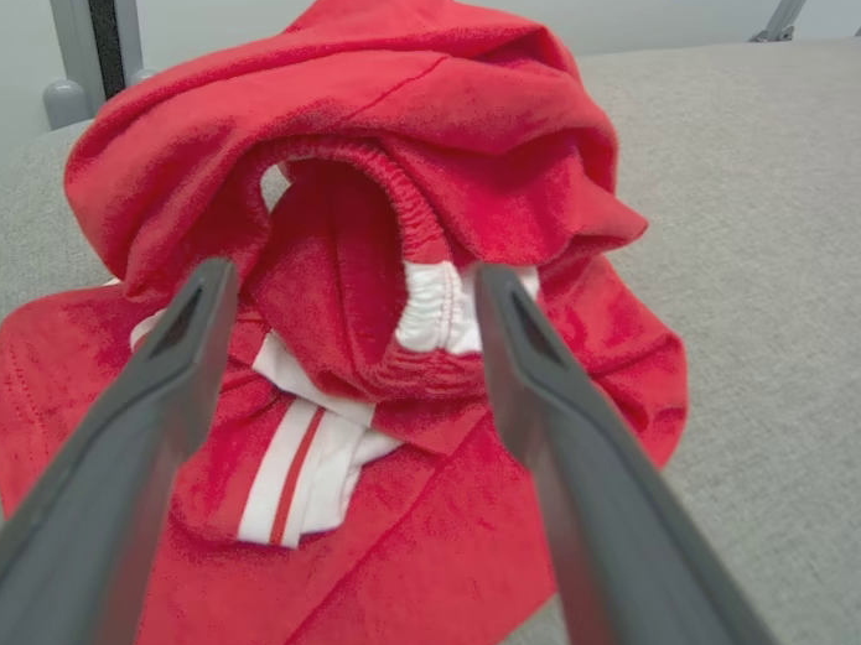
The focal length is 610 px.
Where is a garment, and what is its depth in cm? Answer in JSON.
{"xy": [351, 571], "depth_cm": 15.9}
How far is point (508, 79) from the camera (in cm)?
15.1
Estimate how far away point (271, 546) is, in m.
0.16
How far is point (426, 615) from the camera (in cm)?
15.2
